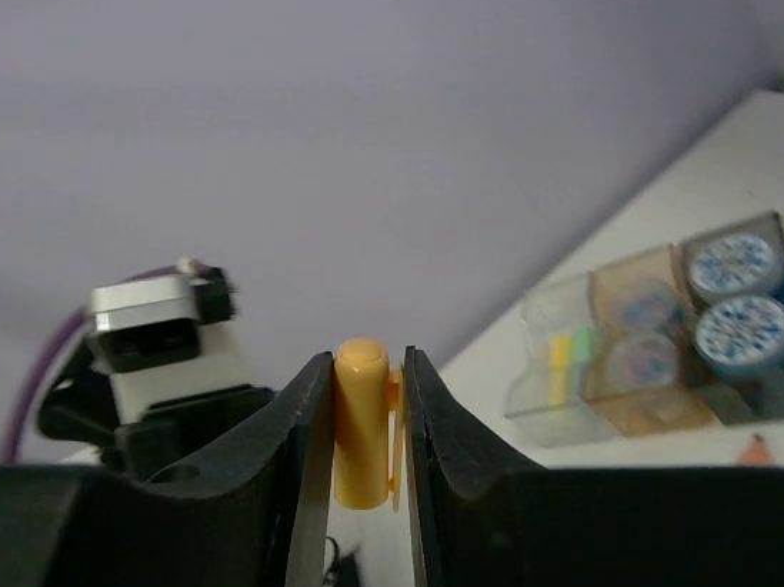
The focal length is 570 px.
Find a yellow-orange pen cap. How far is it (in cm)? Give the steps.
Pixel: (360, 423)
Opposite edges: (335, 423), (395, 424)
Size in pixels = √((395 - 335)² + (424 - 423)²) = 60 px
Real size ≈ 1.0 cm
Depth = focal length · real size / size in pixels = 570 · 1.0 / 60 = 9.5 cm
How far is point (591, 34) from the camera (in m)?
0.634
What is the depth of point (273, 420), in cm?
9.4
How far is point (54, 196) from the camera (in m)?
0.587
